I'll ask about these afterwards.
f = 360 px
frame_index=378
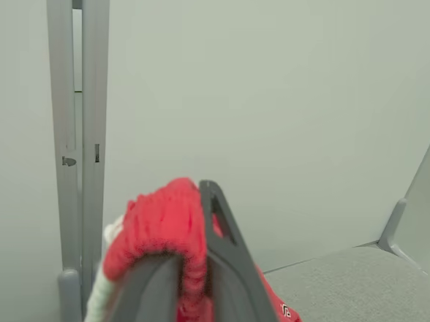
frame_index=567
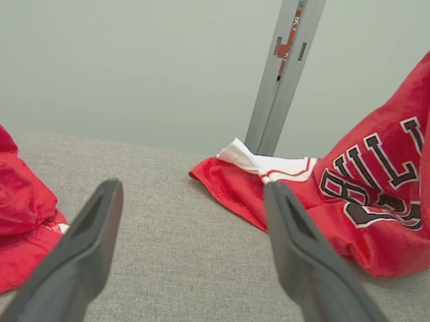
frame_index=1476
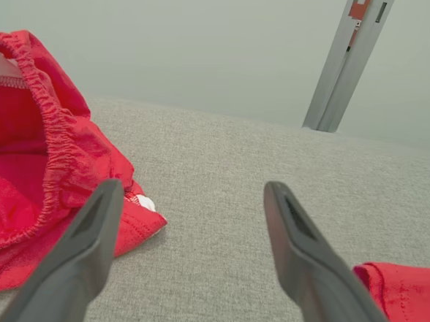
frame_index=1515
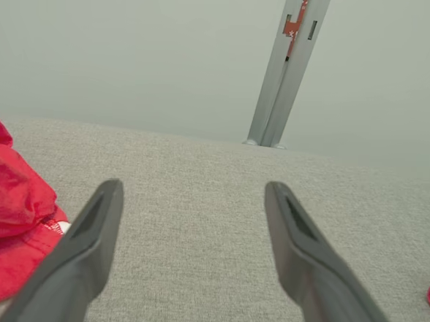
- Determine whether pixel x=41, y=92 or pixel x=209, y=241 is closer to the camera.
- pixel x=209, y=241
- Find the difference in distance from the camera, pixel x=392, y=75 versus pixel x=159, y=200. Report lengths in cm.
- 45.5 centimeters
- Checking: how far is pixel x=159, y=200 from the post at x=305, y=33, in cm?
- 53.2 centimeters
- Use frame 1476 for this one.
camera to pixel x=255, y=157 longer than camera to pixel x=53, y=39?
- no
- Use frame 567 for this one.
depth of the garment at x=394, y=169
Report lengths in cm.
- 31.7 centimeters
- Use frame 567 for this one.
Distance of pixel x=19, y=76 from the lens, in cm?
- 70.2 centimeters
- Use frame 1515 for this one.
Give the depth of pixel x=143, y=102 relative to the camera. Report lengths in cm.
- 74.0 centimeters
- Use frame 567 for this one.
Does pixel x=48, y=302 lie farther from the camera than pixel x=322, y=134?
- no
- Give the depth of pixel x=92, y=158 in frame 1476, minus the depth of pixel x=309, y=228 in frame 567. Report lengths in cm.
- 14.0 centimeters
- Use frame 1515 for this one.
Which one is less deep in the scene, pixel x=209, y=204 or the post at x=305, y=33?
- pixel x=209, y=204
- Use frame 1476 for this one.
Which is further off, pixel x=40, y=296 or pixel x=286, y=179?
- pixel x=286, y=179
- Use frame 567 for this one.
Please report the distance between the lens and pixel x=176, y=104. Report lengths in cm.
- 76.4 centimeters
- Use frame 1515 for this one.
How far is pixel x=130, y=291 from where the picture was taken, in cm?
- 22.7 centimeters
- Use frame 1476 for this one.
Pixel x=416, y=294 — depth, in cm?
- 22.4 centimeters
